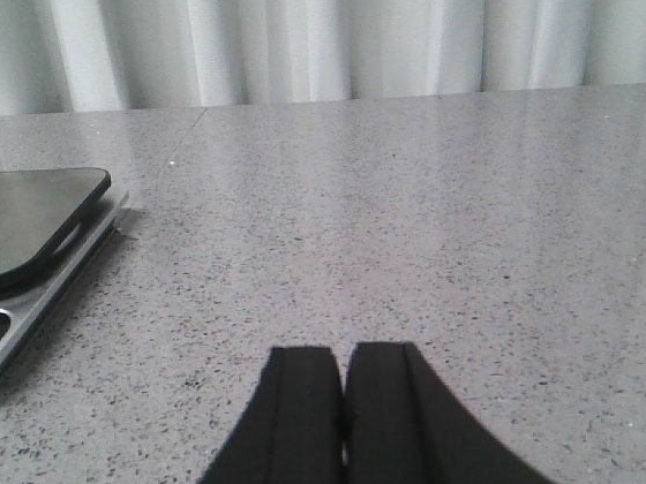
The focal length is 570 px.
Seen from the camera, the spot at x=487, y=264 lies at a depth of 315mm.
Of the spot at x=534, y=77 and the spot at x=2, y=401, the one with the larger depth is the spot at x=534, y=77.
The picture puts the spot at x=84, y=21 at a depth of 638mm.
Comparing how far the spot at x=219, y=296 and the spot at x=185, y=445 are from the camera, the nearer is the spot at x=185, y=445.
A string stretched from the spot at x=185, y=445 to the spot at x=219, y=296 would measure 99mm.
The distance of the spot at x=84, y=21 from the spot at x=534, y=77 is about 520mm.
The z-distance from the camera to the spot at x=149, y=182 is 459mm.
The distance of the spot at x=487, y=264 from the spot at x=2, y=401 is about 242mm.
